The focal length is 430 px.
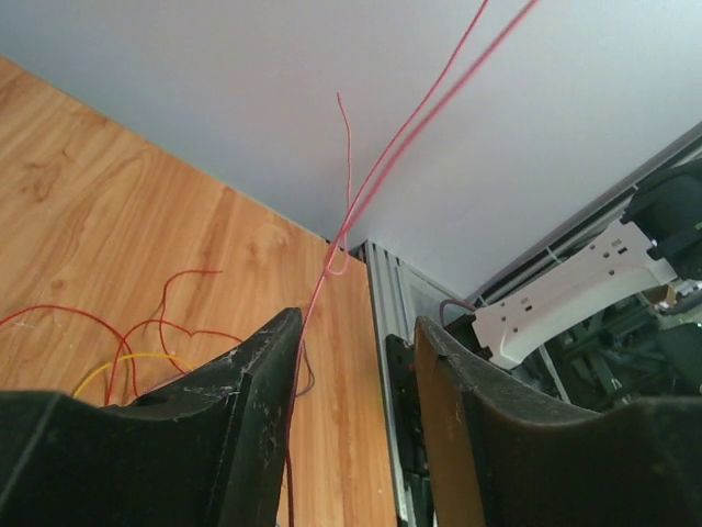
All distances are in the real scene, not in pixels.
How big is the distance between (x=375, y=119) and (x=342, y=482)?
0.476 m

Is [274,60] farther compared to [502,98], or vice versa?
[502,98]

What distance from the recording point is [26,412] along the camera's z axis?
34 mm

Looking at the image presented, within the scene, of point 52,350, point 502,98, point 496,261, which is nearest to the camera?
point 52,350

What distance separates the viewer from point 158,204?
0.492 m

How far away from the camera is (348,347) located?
0.562 meters

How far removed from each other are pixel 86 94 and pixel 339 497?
598 mm

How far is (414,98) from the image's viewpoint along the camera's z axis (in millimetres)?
607

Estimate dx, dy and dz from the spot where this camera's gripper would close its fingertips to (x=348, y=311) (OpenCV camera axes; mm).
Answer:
(-13, 44, 462)

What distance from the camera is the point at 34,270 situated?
13.85 inches

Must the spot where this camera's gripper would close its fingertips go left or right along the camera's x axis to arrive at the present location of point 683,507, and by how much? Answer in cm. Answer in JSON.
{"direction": "right", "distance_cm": 2.5}

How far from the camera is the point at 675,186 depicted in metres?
0.389

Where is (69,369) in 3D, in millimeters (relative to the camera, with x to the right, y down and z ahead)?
(-220, 78, 324)

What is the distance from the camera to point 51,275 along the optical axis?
1.178ft

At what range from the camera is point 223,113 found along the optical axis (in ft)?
1.981

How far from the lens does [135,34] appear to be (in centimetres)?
53.4

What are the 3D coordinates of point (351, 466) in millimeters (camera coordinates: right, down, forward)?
(-6, 207, 444)

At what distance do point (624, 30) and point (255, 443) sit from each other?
0.700 metres

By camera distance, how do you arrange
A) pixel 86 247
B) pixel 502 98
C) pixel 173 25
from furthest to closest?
1. pixel 502 98
2. pixel 173 25
3. pixel 86 247

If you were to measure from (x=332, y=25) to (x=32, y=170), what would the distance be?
37.7 cm

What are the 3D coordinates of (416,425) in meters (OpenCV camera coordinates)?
(0.073, 0.198, 0.536)

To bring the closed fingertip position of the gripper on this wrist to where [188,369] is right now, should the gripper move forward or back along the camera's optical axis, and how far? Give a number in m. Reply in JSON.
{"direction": "forward", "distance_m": 0.240}

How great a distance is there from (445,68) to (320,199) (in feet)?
0.896

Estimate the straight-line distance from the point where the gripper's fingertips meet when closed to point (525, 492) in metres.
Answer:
0.096

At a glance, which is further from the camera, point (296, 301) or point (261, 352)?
point (296, 301)

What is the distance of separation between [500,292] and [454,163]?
1.003 ft
